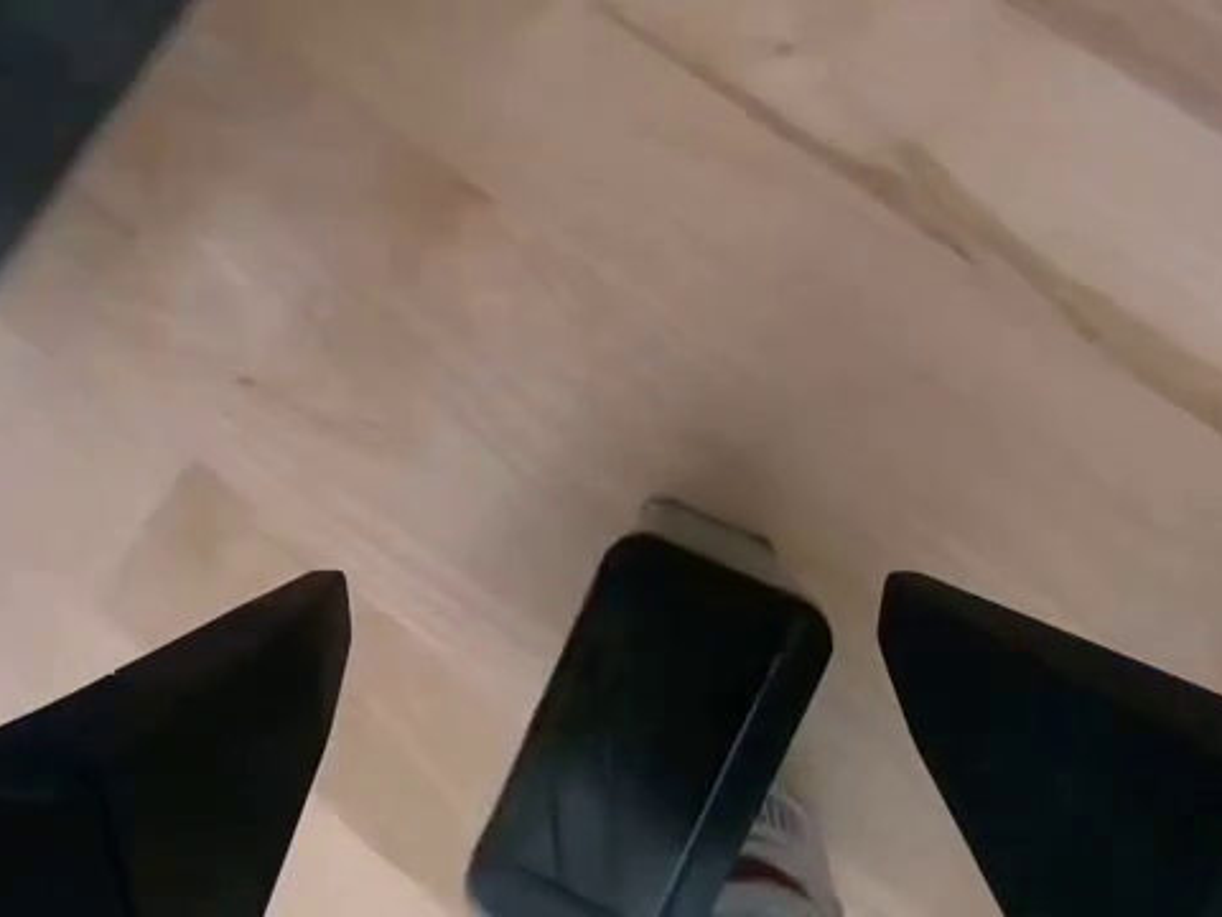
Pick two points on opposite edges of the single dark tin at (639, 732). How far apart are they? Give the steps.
True size: about 3.1 cm
Endpoints: (546, 692), (770, 790)
Apparent size = sqrt((770 - 546)^2 + (790 - 692)^2) = 244 px
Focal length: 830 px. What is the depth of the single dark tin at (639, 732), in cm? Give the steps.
Distance from the camera = focal length * true size / apparent size = 830 * 3.1 / 244 = 10.5 cm
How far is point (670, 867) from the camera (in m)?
0.105
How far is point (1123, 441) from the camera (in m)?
0.168
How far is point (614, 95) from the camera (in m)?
0.185
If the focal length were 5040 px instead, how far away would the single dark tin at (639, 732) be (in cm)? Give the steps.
Distance from the camera = focal length * true size / apparent size = 5040 * 3.1 / 244 = 64.0 cm
